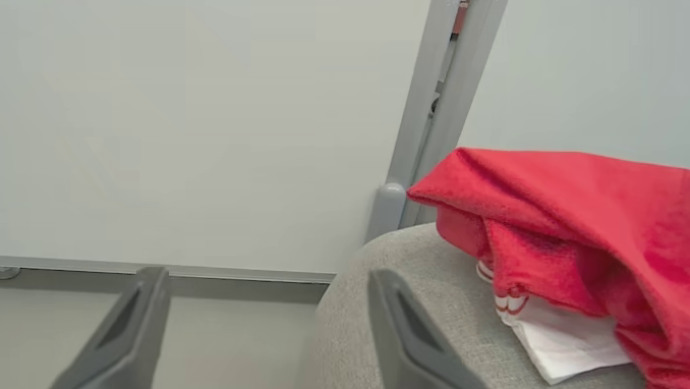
(1) the depth at pixel (349, 246), in centimeters? No need to be exact. Format: JSON
Solution: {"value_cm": 75}
(2) Is pixel (77, 17) farther from the camera than pixel (343, 110)? Format: JSON
Solution: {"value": false}
(3) Find the depth of pixel (597, 93). [centimeters] No need to be exact. Format: JSON
Solution: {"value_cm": 72}
(4) How far is pixel (1, 77) from where the picture was taken, in centimeters? No need to be exact. Format: JSON
Solution: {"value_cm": 58}
(5) depth from camera for pixel (67, 141)
[centimeters] No need to be exact. Format: JSON
Solution: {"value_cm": 63}
